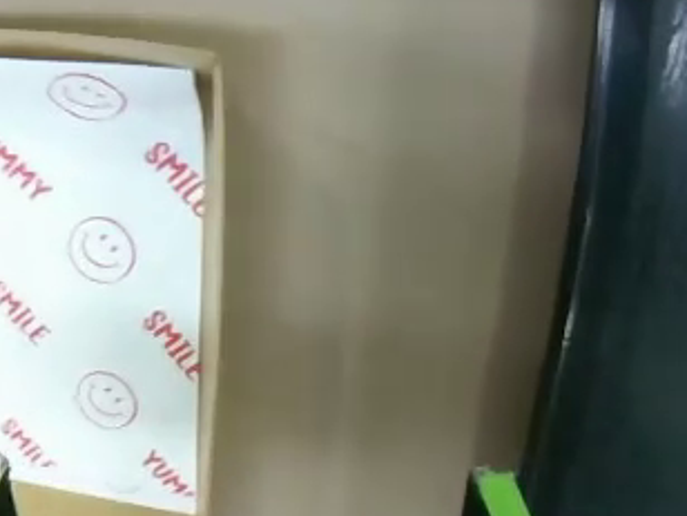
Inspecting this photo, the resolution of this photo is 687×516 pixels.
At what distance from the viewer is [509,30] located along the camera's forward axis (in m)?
0.170

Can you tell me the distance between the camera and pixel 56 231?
0.195 meters

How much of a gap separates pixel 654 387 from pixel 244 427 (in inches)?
4.15

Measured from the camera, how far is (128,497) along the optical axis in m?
0.220

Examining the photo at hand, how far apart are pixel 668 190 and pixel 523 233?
35 millimetres

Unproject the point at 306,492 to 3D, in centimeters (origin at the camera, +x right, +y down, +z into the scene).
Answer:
(-0.9, 6.3, 21.2)

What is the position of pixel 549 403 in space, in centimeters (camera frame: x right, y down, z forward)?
(5.1, 3.5, 19.1)

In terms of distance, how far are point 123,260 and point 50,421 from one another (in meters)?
0.056

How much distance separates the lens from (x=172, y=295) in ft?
0.649

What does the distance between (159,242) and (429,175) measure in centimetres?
6.7

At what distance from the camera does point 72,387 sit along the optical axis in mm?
210

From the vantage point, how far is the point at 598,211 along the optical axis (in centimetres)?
17.5

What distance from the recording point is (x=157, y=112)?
6.98 inches

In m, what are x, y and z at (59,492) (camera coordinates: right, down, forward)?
(-0.083, 0.070, 0.221)

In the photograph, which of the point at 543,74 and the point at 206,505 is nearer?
the point at 543,74

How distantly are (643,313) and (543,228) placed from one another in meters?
0.032

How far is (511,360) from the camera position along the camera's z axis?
0.638 feet

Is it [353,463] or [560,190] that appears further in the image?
[353,463]

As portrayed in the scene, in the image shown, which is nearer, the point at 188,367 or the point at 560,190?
the point at 560,190

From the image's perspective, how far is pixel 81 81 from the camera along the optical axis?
168mm

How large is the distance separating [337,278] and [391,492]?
0.062 metres
